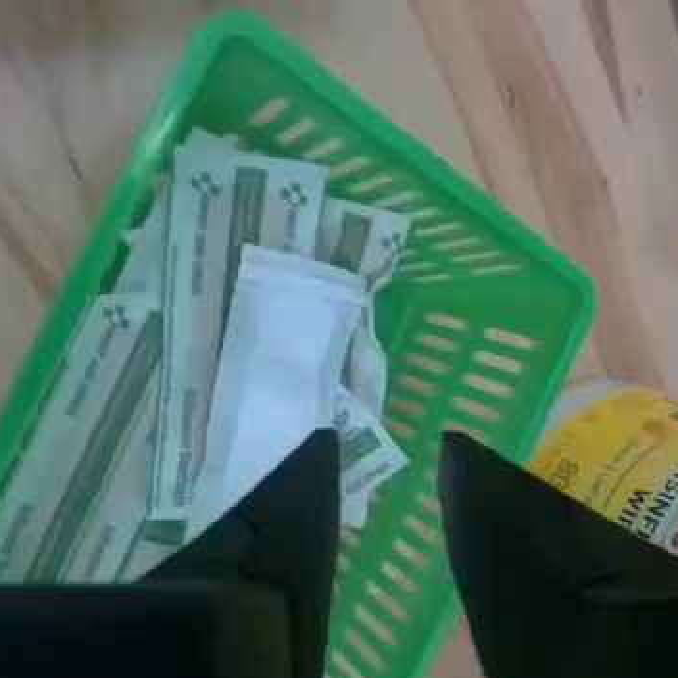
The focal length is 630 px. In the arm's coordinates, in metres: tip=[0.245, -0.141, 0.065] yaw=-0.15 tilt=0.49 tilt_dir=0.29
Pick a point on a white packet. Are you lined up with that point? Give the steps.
White packet: pixel (285, 363)
Spot straight below the gripper: (296, 400)
Error right in the image ≈ -0.002 m
Error up in the image ≈ 0.010 m
Image right, in the arm's axes = (cos(yaw), sin(yaw)) = (cos(-0.15), sin(-0.15)) = (0.989, -0.149)
Image up, in the arm's axes = (-sin(yaw), cos(yaw)) = (0.149, 0.989)
Move = error right × image right + error up × image up = -0.002 × (0.989, -0.149) + 0.010 × (0.149, 0.989) = (0.000, 0.010) m
New position = tip + move = (0.245, -0.141) + (0.000, 0.010) = (0.245, -0.131) m
Distance to move = √(0.000² + 0.010²) = 0.010 m
Lined up (within 0.02 m)? 0.010 < 0.02, so yes
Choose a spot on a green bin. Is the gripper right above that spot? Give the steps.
Green bin: pixel (561, 289)
Spot straight below the gripper: (296, 400)
Error right in the image ≈ 0.062 m
Error up in the image ≈ 0.027 m
Image right, in the arm's axes = (cos(yaw), sin(yaw)) = (cos(-0.15), sin(-0.15)) = (0.989, -0.149)
Image up, in the arm's axes = (-sin(yaw), cos(yaw)) = (0.149, 0.989)
Move = error right × image right + error up × image up = 0.062 × (0.989, -0.149) + 0.027 × (0.149, 0.989) = (0.065, 0.017) m
New position = tip + move = (0.245, -0.141) + (0.065, 0.017) = (0.310, -0.124) m
Distance to move = √(0.065² + 0.017²) = 0.067 m
Lined up (within 0.02 m)? 0.067 ≥ 0.02, so no
